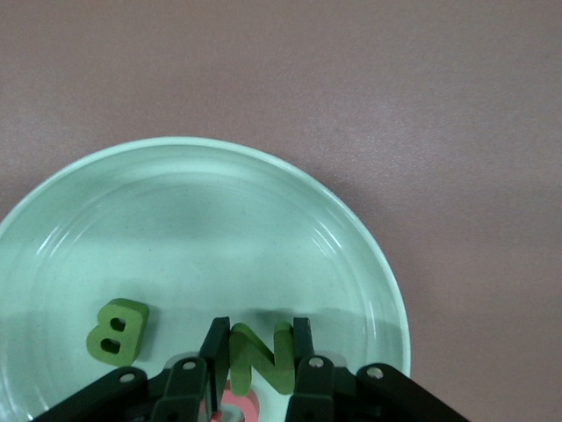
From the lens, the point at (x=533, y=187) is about 165 mm away.
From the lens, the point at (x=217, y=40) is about 160 mm away.
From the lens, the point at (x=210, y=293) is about 170 mm away.
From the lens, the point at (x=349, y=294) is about 164 mm away.
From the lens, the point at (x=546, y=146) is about 163 mm away.
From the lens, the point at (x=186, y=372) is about 112 mm away.
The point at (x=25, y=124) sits 165 mm from the camera.
